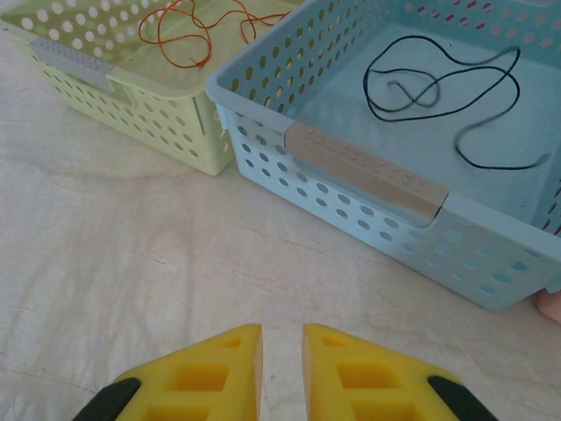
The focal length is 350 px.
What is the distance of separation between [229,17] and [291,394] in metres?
0.402

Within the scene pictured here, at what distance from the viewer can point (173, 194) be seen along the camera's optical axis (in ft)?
0.850

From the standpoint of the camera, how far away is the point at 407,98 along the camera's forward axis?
0.995 ft

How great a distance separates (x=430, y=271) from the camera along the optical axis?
200mm

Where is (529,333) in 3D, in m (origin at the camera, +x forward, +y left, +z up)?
(0.189, -0.140, -0.068)

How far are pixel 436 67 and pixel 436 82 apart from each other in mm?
24

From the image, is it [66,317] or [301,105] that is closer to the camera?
[66,317]

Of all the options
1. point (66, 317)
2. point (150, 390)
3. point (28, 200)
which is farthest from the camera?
point (28, 200)

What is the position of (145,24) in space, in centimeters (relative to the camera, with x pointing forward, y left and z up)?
(37.0, 14.2, 20.2)

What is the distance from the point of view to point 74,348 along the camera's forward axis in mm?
197

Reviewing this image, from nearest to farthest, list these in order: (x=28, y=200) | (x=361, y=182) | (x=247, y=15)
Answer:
(x=361, y=182) → (x=28, y=200) → (x=247, y=15)

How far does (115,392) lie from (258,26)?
16.09 inches

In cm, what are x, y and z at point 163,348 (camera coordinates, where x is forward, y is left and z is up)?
(19.4, 6.4, -7.8)

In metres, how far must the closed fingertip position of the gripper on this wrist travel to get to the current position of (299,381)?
0.105

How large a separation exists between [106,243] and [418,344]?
0.208 metres

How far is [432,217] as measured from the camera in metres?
0.148

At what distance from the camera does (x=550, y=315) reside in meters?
0.186

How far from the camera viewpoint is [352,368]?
7.0cm

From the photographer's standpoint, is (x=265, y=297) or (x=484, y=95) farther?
(x=484, y=95)

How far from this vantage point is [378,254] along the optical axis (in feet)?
0.726

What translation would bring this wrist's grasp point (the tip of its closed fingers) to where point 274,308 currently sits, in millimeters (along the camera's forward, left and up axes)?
(112, 2, -22)

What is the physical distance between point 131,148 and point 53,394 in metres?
0.185

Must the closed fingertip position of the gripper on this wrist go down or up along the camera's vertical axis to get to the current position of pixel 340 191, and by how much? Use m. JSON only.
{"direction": "up", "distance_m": 0.046}

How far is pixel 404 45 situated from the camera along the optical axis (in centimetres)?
35.1

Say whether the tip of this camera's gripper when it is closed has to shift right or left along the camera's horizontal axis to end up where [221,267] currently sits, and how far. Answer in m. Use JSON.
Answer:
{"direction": "left", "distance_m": 0.037}

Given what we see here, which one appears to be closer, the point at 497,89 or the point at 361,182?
the point at 361,182

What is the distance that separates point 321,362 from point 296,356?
0.130 m
